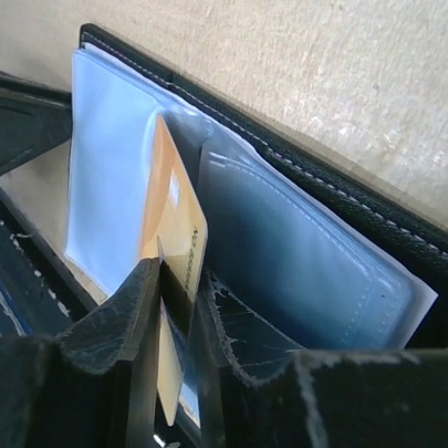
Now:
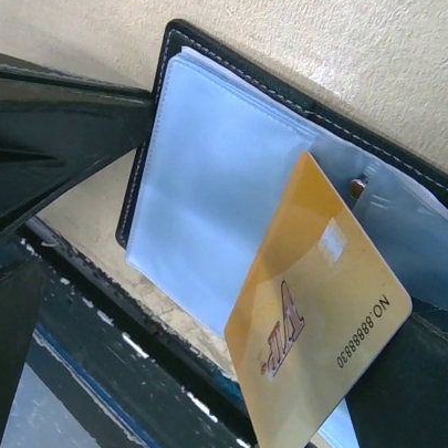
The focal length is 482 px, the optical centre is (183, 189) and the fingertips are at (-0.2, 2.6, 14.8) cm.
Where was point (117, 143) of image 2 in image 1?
[39, 139]
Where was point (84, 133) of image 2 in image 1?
[7, 127]
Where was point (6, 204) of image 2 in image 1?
out of view
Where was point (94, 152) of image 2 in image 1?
[18, 145]
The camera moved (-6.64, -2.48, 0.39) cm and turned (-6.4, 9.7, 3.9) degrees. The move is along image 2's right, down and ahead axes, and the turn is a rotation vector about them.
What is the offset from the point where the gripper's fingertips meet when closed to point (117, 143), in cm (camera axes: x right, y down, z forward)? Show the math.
Same point in image 1: (39, 139)
Lens distortion: small
Corrected for the turn = (39, 139) rotated by (6.4, -9.7, -3.9) degrees = (-65, 92)
Disparity in x = -65 - 117 = -182 px
Pixels from centre = -65 - 183 = -248 px
Depth = (focal length * move right - pixels from centre * move ahead) / disparity = (482 * (-6.64) - (-248) * 0.39) / (-182) = (-3200.48 - (-96.72)) / (-182) = -3103.76 / (-182) = 17.1 cm
Right of the camera = (x - centre x) * depth / focal length = (117 - 183) * 17.1 / 482 = -2.3 cm
Down from the camera = (y - centre y) * depth / focal length = (143 - 189) * 17.1 / 482 = -1.6 cm
From the fingertips = (right, down, depth) - fingertips = (-2.3, -1.6, 17.1) - (-0.2, 2.6, 14.8) = (-2.1, -4.2, 2.3) cm
Between the fingers? no
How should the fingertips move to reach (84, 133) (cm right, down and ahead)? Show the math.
Same point in image 1: (7, 127)
Lens distortion: small
Corrected for the turn = (7, 127) rotated by (6.4, -9.7, -3.9) degrees = (-104, 80)
Disparity in x = -104 - 84 = -188 px
Pixels from centre = -104 - 183 = -287 px
Depth = (focal length * move right - pixels from centre * move ahead) / disparity = (482 * (-6.64) - (-287) * 0.39) / (-188) = (-3200.48 - (-111.93)) / (-188) = -3088.55 / (-188) = 16.4 cm
Right of the camera = (x - centre x) * depth / focal length = (84 - 183) * 16.4 / 482 = -3.4 cm
Down from the camera = (y - centre y) * depth / focal length = (133 - 189) * 16.4 / 482 = -1.9 cm
From the fingertips = (right, down, depth) - fingertips = (-3.4, -1.9, 16.4) - (-0.2, 2.6, 14.8) = (-3.2, -4.5, 1.6) cm
Between the fingers? no
